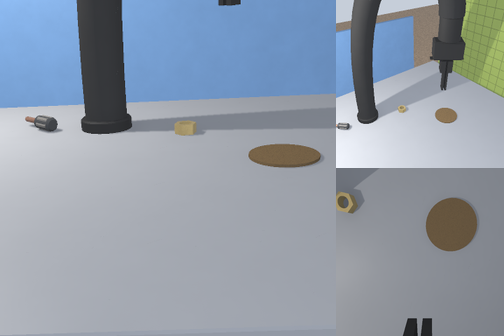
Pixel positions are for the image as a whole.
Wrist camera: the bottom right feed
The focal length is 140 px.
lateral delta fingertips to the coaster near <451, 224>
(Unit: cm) Just about 4.4 cm to the right.
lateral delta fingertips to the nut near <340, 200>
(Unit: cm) Just about 16.3 cm to the left.
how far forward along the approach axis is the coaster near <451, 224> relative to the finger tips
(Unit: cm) Estimated 20.2 cm.
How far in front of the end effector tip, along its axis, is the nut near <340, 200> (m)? I'd say 0.204 m.
